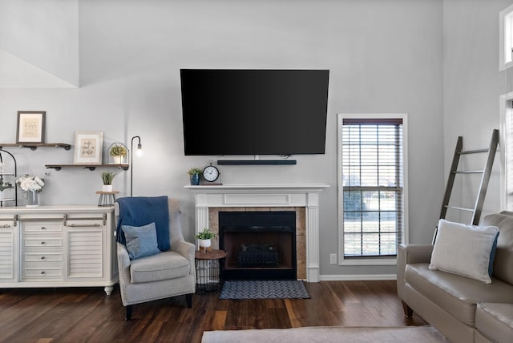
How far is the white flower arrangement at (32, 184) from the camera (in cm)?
408.2
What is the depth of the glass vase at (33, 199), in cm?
415.6
